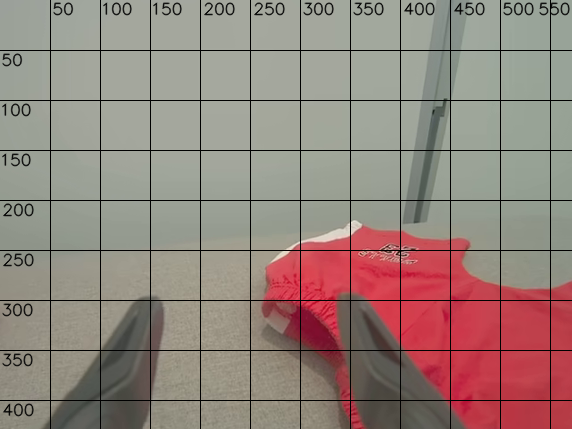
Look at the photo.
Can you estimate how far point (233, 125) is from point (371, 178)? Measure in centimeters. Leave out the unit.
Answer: 30.7
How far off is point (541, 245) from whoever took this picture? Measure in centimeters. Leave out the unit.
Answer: 55.5
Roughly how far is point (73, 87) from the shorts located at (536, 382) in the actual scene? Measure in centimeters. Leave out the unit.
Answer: 73.5
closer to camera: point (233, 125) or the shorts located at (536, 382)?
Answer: shorts located at (536, 382)
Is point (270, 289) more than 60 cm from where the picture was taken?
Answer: No
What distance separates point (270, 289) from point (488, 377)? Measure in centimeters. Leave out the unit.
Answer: 16.1
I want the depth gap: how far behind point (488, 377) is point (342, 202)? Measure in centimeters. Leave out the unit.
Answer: 64.3
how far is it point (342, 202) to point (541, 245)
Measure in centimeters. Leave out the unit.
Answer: 43.2
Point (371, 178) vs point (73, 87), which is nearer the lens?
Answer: point (73, 87)
